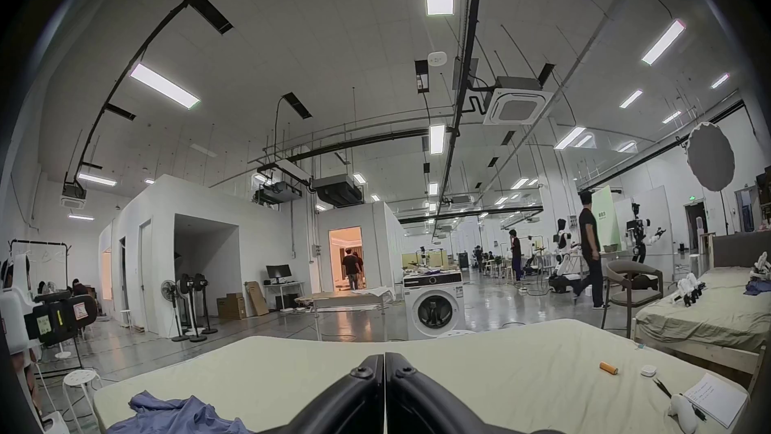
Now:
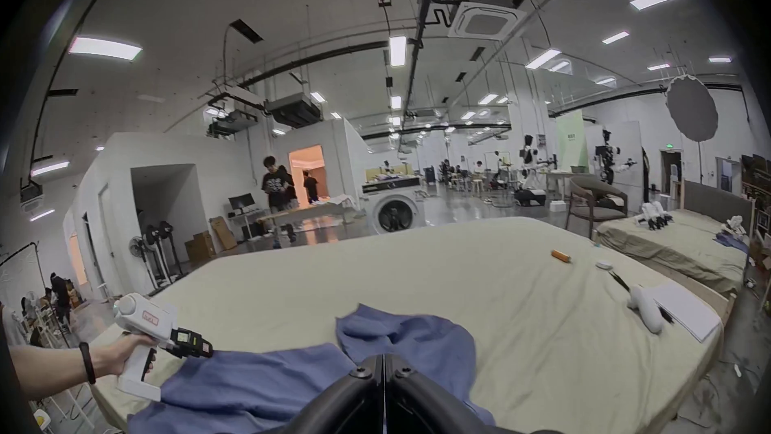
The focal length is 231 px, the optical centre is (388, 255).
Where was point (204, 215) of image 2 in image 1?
[240, 277]
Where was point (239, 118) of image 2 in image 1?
[285, 190]
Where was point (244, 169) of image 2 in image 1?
[285, 240]
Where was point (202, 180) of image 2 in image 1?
[242, 243]
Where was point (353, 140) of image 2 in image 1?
[391, 223]
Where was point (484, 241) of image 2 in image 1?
[534, 353]
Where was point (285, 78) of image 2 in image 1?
[330, 158]
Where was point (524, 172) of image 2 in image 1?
[559, 257]
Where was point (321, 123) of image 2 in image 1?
[362, 206]
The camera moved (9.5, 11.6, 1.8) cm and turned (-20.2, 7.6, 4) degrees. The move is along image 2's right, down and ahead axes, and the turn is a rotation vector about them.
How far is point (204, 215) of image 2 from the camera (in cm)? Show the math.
Same point in image 1: (240, 277)
Lens distortion: too large to triangulate
Estimated depth: about 443.1 cm
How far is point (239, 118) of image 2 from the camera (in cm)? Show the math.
Same point in image 1: (285, 190)
Lens distortion: too large to triangulate
Estimated depth: about 468.5 cm
